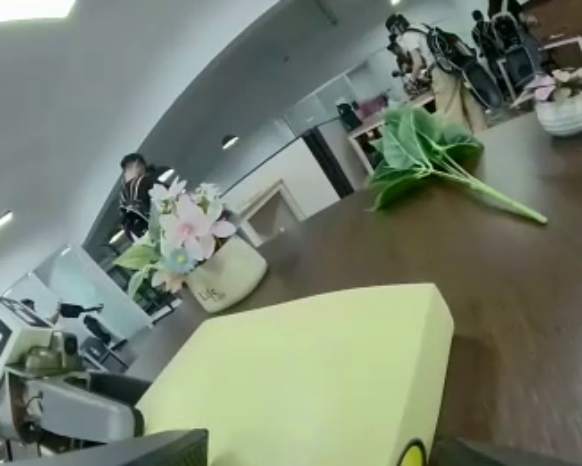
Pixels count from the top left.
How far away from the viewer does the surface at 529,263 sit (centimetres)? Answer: 12.8 centimetres from the camera.
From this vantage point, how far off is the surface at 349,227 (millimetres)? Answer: Looks like 365 millimetres.
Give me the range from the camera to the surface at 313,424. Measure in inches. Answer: The depth is 2.9 inches.
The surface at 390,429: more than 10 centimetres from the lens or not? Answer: No.
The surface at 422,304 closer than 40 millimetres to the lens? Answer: No.
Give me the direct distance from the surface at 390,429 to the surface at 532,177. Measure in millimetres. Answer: Estimated: 263 millimetres.
